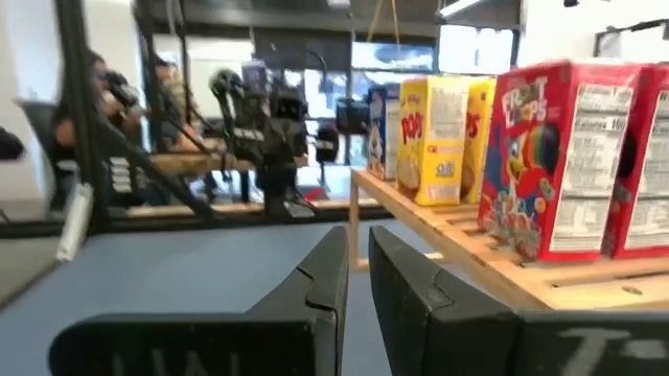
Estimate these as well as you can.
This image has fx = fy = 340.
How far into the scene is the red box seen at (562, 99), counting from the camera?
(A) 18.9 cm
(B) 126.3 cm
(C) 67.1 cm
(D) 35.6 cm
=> A
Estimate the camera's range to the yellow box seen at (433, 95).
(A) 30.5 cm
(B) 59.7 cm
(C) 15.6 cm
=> A
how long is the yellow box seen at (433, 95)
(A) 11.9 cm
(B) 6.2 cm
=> A
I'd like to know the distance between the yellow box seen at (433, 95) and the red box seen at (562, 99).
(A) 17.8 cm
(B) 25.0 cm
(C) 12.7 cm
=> C
